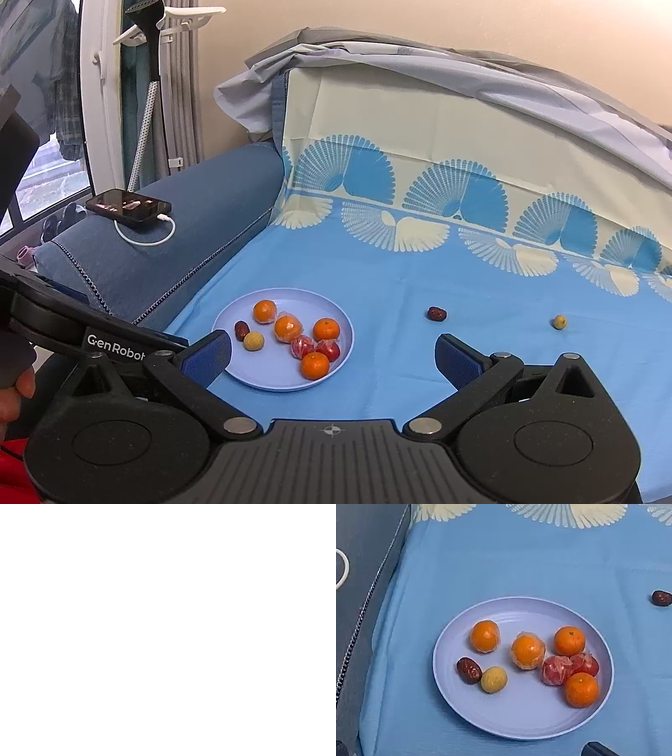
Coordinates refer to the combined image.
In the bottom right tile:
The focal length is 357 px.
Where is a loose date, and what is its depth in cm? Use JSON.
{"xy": [661, 598], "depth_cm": 45.7}
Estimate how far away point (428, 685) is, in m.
0.391
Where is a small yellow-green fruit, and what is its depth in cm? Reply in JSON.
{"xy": [493, 680], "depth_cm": 37.3}
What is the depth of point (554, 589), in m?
0.497
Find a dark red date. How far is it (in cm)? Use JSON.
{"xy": [468, 670], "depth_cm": 38.5}
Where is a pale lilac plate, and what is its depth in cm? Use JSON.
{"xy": [526, 722], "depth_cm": 36.1}
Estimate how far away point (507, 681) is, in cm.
39.1
